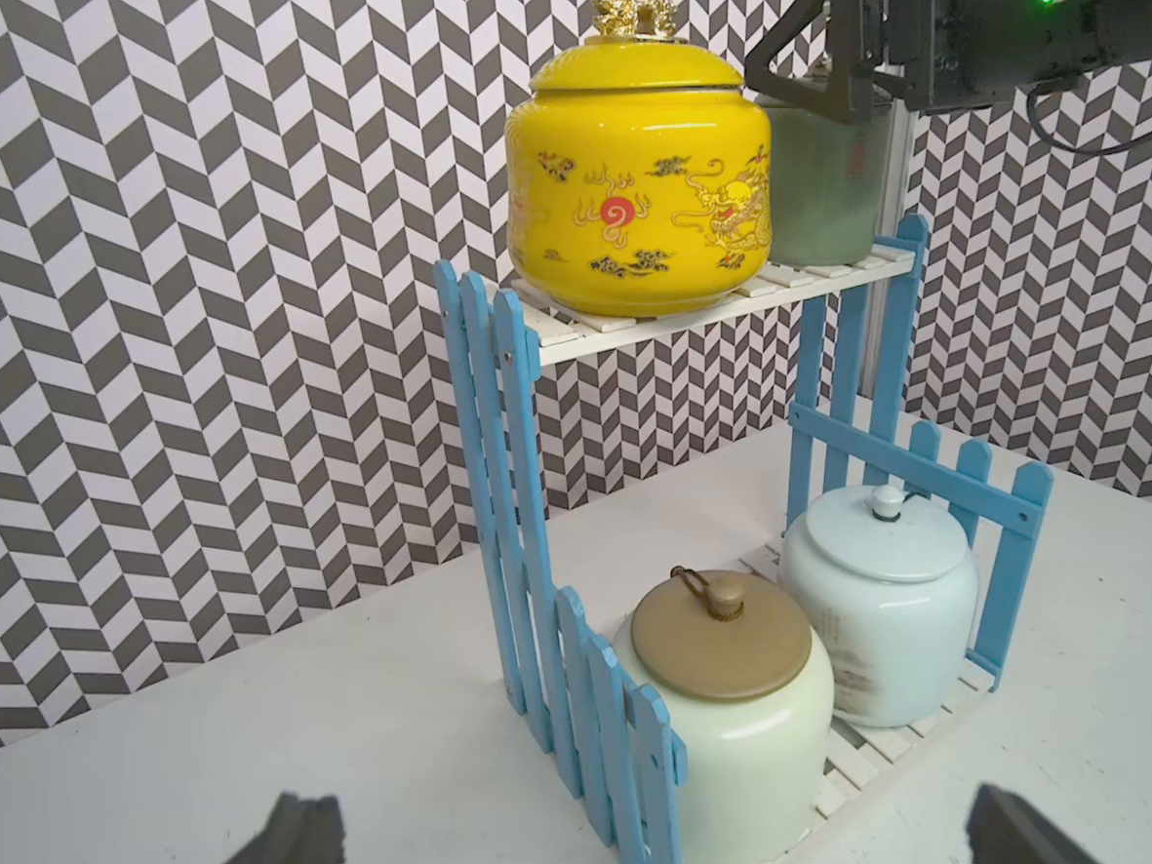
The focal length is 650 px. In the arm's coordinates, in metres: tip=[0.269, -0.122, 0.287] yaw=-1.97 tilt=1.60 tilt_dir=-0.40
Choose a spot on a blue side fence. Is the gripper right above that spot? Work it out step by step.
Blue side fence: pixel (627, 756)
Where the gripper would land: below the image
Offset right in the image ≈ -0.005 m
Offset up in the image ≈ 0.152 m
Image right, in the arm's axes = (cos(yaw), sin(yaw)) = (cos(-1.97), sin(-1.97)) = (-0.389, -0.921)
Image up, in the arm's axes = (-sin(yaw), cos(yaw)) = (0.921, -0.389)
Move = offset right * image right + offset up * image up = -0.005 * (-0.389, -0.921) + 0.152 * (0.921, -0.389) = (0.142, -0.055) m
New position = tip + move = (0.269, -0.122) + (0.142, -0.055) = (0.411, -0.177) m
Distance to move = sqrt(0.142^2 + (-0.055)^2) = 0.152 m
Lined up (within 0.02 m)? 0.152 >= 0.02, so no
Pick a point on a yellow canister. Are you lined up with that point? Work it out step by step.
Yellow canister: pixel (634, 138)
Where the gripper would land: below the image
Offset right in the image ≈ 0.011 m
Offset up in the image ≈ 0.222 m
Image right, in the arm's axes = (cos(yaw), sin(yaw)) = (cos(-1.97), sin(-1.97)) = (-0.389, -0.921)
Image up, in the arm's axes = (-sin(yaw), cos(yaw)) = (0.921, -0.389)
Move = offset right * image right + offset up * image up = 0.011 * (-0.389, -0.921) + 0.222 * (0.921, -0.389) = (0.200, -0.096) m
New position = tip + move = (0.269, -0.122) + (0.200, -0.096) = (0.469, -0.218) m
Distance to move = sqrt(0.200^2 + (-0.096)^2) = 0.222 m
Lined up (within 0.02 m)? 0.222 >= 0.02, so no
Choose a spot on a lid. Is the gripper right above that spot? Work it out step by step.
Lid: pixel (718, 630)
Where the gripper would land: below the image
Offset right in the image ≈ 0.046 m
Offset up in the image ≈ 0.218 m
Image right, in the arm's axes = (cos(yaw), sin(yaw)) = (cos(-1.97), sin(-1.97)) = (-0.389, -0.921)
Image up, in the arm's axes = (-sin(yaw), cos(yaw)) = (0.921, -0.389)
Move = offset right * image right + offset up * image up = 0.046 * (-0.389, -0.921) + 0.218 * (0.921, -0.389) = (0.183, -0.127) m
New position = tip + move = (0.269, -0.122) + (0.183, -0.127) = (0.452, -0.249) m
Distance to move = sqrt(0.183^2 + (-0.127)^2) = 0.223 m
Lined up (within 0.02 m)? 0.223 >= 0.02, so no
